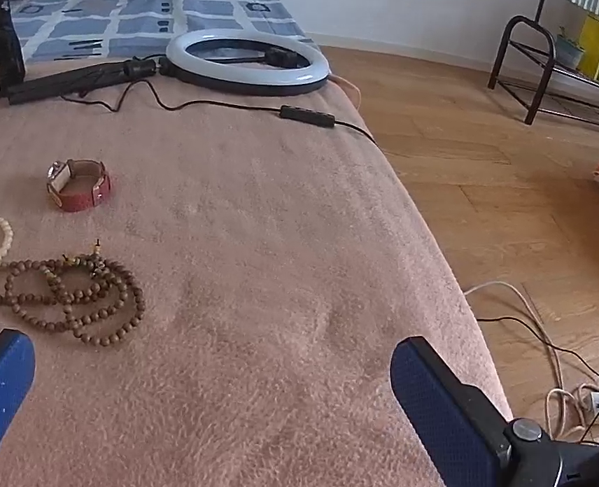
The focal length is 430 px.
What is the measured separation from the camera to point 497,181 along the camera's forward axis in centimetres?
115.0

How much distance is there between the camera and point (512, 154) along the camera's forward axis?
1301 millimetres

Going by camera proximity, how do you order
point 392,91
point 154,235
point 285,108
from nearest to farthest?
point 154,235
point 285,108
point 392,91

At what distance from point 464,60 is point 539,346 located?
1583mm

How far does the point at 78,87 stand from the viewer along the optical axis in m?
0.479

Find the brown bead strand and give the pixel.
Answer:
(59, 292)

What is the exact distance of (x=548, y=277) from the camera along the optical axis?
89.5 centimetres

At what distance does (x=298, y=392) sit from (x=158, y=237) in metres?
0.166

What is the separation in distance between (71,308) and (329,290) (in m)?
0.190

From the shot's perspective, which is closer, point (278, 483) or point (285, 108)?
point (278, 483)

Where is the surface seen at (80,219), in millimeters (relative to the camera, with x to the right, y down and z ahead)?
(-184, -19, 330)

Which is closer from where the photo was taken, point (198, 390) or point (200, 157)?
point (198, 390)

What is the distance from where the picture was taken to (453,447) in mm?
84

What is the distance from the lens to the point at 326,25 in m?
1.640

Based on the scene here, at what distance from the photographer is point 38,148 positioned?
39.0cm

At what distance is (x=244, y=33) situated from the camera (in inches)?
27.39

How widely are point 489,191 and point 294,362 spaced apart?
1.006 meters

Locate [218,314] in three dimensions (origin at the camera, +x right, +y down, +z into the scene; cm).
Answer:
(-5.5, 5.0, 29.4)
